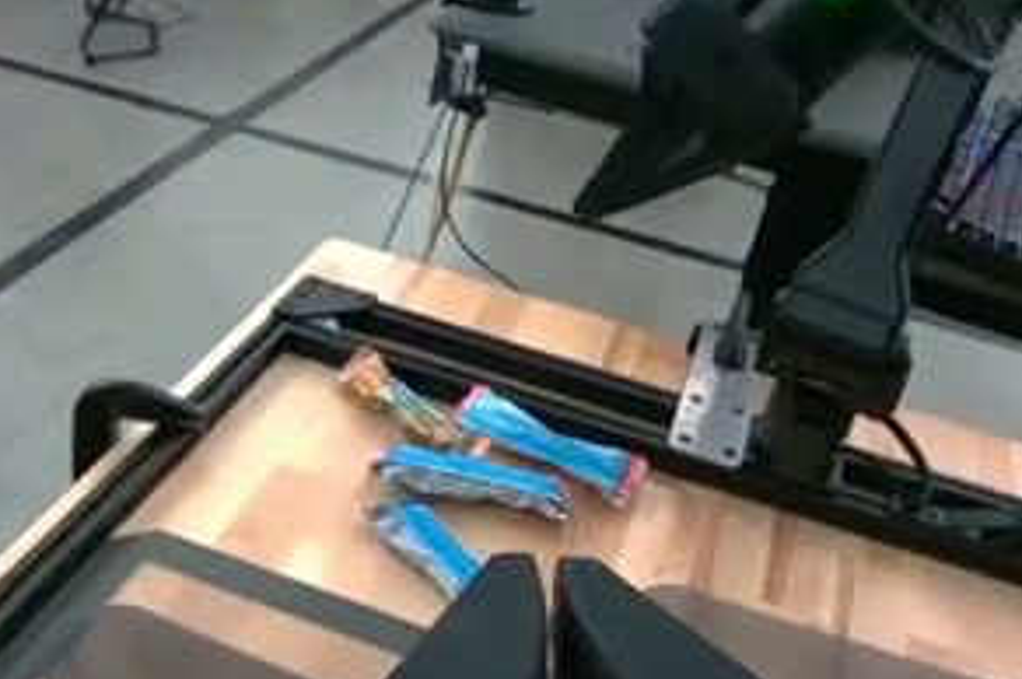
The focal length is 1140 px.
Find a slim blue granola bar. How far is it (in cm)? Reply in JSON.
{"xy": [453, 477], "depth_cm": 69.6}
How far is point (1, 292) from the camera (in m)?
2.406
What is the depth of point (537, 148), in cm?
345.3
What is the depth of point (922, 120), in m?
0.664
